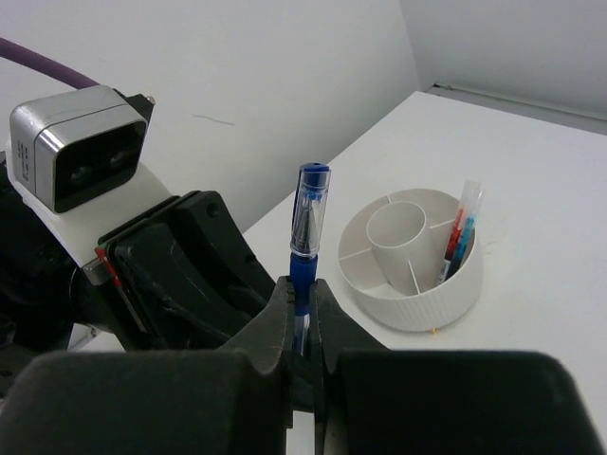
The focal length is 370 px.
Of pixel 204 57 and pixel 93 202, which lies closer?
pixel 93 202

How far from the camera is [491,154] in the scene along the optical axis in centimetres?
54.2

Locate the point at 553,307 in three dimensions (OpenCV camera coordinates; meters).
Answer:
(0.247, 0.078, 0.372)

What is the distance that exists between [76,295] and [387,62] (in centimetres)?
73.9

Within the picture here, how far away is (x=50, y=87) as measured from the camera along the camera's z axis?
0.520 meters

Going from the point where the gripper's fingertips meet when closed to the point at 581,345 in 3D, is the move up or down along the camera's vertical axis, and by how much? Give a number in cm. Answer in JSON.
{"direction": "down", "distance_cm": 8.3}

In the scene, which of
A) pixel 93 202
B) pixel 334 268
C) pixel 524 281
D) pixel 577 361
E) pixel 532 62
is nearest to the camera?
pixel 577 361

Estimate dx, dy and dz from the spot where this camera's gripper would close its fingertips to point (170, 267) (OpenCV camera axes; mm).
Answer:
(-58, -7, 14)

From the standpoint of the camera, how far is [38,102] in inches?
5.12

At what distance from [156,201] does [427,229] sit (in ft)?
0.866

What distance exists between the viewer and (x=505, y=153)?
1.745 ft

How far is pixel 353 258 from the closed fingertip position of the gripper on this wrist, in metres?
0.266

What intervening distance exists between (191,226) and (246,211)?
23.23 inches

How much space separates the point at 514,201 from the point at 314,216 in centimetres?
43.7

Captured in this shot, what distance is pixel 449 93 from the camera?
72.4cm

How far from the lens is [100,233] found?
162 millimetres

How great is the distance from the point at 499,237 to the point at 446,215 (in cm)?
9.2

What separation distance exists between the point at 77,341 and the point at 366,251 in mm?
586

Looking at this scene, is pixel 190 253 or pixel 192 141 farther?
pixel 192 141

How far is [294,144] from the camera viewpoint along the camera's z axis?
750 mm

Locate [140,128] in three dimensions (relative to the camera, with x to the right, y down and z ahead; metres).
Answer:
(-0.069, -0.042, 0.152)

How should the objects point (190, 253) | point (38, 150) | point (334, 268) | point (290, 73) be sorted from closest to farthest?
point (38, 150) < point (190, 253) < point (334, 268) < point (290, 73)

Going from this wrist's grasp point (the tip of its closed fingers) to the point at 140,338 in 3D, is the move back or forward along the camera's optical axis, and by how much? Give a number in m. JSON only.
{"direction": "forward", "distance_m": 0.032}

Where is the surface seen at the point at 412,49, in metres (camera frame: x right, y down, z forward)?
(0.220, -0.381, 0.782)

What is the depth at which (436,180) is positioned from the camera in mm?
554

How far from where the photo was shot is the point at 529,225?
1.450ft
